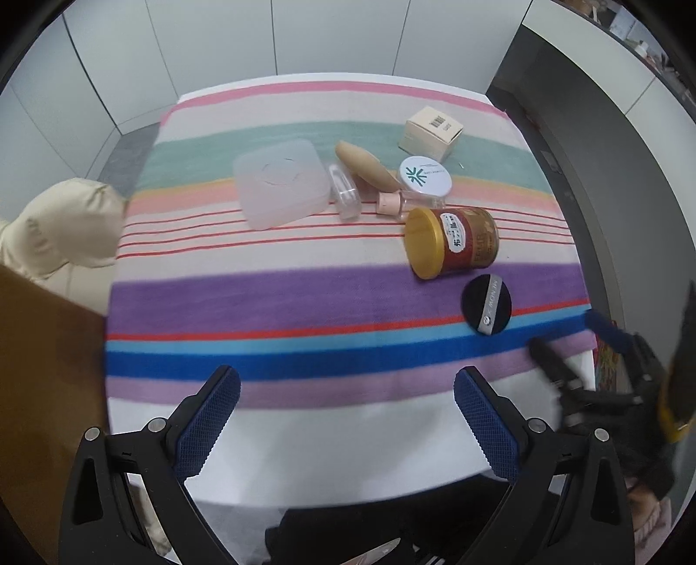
**Question:** The point at (x=326, y=207) further away than the point at (x=354, y=441)? True or false?
**Answer:** true

**Question:** From this vantage point, how far off is the point at (x=347, y=352)? A rough figure will do. Say it as you would aloud.
**Answer:** eight inches

**Question:** quick check: the point at (x=258, y=468) or the point at (x=176, y=271) closer to cam?
**Answer:** the point at (x=258, y=468)

**Question:** What distance separates the point at (x=544, y=312) from the camera? A rough figure will do. Say it as you would aloud.
**Answer:** nine inches

**Question:** i need the depth for the point at (x=549, y=194)
A rough figure will do. Say it as you would aloud.
**Answer:** eleven inches

**Question:** Q: distance between the point at (x=326, y=207) and the point at (x=176, y=271)? A rough figure will do. Say it as you would aloud.
**Answer:** six inches

